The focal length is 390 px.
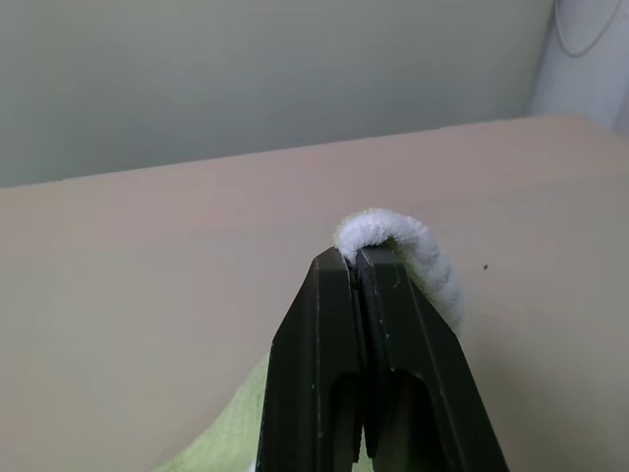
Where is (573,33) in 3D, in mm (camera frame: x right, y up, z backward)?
(496, 380, -727)

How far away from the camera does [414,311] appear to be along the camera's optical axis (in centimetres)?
6.7

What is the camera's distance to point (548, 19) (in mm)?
766

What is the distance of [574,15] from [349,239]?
35.06 inches

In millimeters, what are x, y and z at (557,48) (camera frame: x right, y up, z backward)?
(490, 371, -764)

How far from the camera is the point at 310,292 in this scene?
7.5 cm

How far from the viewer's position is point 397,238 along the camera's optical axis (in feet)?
0.302

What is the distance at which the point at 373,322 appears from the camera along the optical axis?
0.217ft

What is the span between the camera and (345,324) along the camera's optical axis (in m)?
0.065

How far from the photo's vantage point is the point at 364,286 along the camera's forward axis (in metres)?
0.076

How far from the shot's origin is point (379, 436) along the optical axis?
0.064 meters

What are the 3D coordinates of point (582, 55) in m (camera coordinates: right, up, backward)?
(0.509, 0.337, -0.722)

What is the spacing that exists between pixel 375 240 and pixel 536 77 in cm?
93.6

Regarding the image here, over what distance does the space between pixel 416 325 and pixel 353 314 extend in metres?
0.011

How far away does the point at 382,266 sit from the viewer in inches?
3.07
